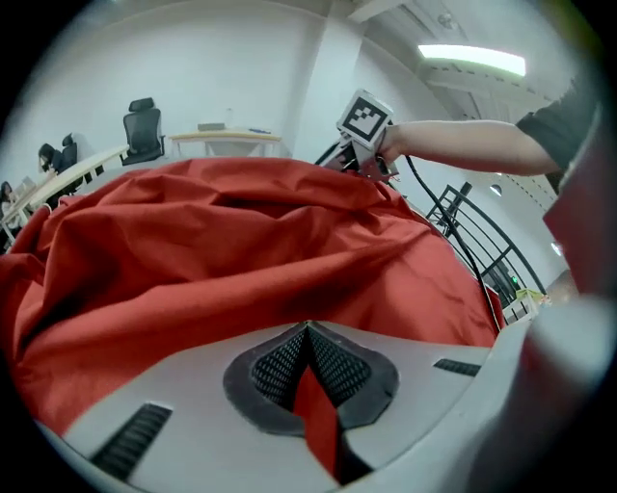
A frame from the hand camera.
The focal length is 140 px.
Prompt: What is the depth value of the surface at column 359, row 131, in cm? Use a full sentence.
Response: The z-distance from the camera to the surface at column 359, row 131 is 18cm.

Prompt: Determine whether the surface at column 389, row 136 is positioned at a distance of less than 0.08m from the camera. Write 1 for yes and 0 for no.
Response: 0

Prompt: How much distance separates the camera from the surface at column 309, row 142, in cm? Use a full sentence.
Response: The surface at column 309, row 142 appears at a camera distance of 188cm.

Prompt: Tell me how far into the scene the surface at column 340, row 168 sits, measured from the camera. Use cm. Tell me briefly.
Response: The surface at column 340, row 168 sits 26cm from the camera.

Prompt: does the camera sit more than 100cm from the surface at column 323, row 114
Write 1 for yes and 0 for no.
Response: 1

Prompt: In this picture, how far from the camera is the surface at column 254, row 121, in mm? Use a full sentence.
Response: The surface at column 254, row 121 is at a depth of 1578mm.

